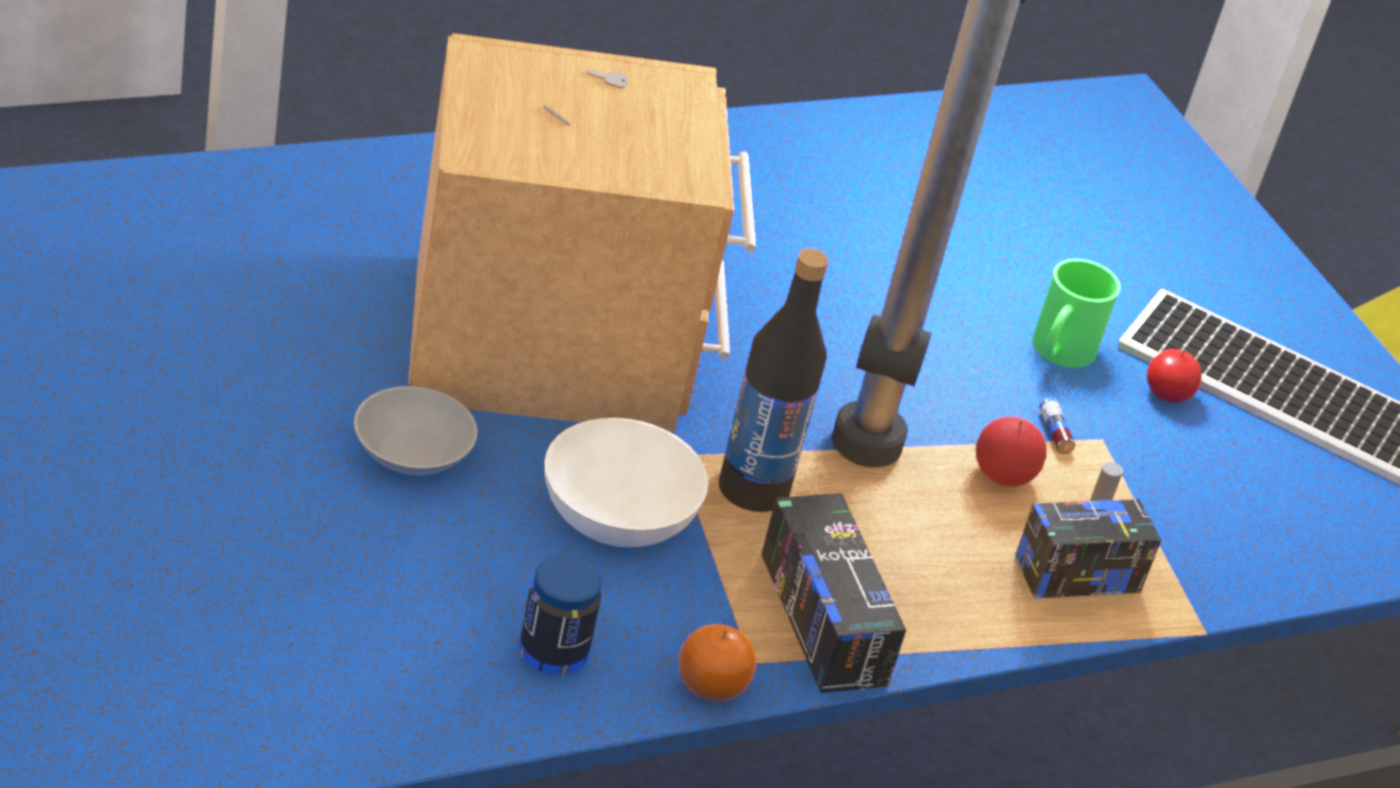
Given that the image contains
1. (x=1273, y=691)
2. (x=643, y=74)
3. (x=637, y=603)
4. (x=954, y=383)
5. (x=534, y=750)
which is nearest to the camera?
(x=534, y=750)

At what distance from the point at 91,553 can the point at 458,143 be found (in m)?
0.53

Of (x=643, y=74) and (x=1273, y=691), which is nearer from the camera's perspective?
(x=643, y=74)

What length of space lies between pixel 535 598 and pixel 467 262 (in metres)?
0.38

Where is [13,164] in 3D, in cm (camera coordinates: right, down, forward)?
(-112.0, -37.4, 426.3)

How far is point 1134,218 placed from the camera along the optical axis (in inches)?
126.68

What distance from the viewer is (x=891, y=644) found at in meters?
2.48

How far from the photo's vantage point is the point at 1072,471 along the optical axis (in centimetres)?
281.9

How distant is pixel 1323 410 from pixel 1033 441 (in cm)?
41.6

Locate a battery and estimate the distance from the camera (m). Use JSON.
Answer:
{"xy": [1057, 426], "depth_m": 2.843}

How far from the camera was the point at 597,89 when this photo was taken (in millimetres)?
2686

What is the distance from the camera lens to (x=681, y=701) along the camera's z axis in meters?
2.46

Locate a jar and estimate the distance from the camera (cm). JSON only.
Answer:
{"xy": [560, 615], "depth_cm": 239.6}

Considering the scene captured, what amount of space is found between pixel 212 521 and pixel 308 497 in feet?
0.33

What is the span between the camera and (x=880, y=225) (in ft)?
10.20

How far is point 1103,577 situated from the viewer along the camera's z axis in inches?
104.54

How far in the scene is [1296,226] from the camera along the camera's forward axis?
189.14 inches

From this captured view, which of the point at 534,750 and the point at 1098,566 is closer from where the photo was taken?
the point at 534,750

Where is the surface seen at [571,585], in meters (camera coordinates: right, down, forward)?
(-0.118, 0.176, 2.401)
